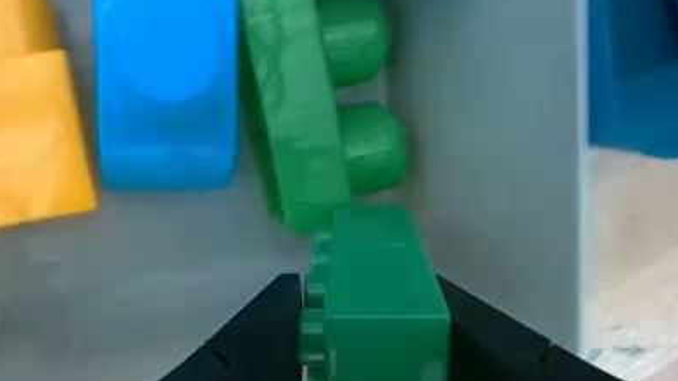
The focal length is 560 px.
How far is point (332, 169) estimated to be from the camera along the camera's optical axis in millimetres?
147

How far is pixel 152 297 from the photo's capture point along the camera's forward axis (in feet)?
0.557

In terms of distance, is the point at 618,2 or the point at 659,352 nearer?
the point at 618,2

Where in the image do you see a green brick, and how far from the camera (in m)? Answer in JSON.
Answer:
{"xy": [373, 345], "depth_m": 0.082}

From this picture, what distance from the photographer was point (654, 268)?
230mm

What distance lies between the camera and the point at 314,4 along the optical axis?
13.7 centimetres

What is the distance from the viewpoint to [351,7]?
149mm

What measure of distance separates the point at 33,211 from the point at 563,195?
116 millimetres

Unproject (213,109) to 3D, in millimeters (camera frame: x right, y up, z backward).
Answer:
(-28, 18, -124)

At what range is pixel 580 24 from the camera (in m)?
0.107

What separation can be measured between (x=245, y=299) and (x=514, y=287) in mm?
85

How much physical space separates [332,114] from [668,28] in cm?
14.5

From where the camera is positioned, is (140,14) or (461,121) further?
(461,121)

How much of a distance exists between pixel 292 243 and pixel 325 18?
7.2cm

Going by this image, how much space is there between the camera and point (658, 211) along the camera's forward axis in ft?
0.740

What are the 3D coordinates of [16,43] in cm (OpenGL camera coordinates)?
(-7.3, 3.3, -12.1)

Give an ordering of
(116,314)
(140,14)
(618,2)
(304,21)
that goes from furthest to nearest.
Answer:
1. (618,2)
2. (116,314)
3. (304,21)
4. (140,14)

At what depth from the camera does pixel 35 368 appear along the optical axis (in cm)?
16.0
